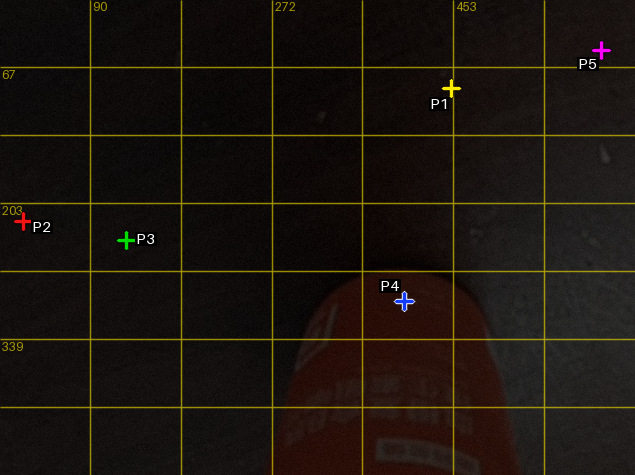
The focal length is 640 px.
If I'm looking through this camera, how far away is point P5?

14.0 cm.

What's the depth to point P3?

17.8 cm.

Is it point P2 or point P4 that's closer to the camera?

Point P4.

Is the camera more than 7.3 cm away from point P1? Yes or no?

Yes.

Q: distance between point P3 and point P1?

9.8 cm.

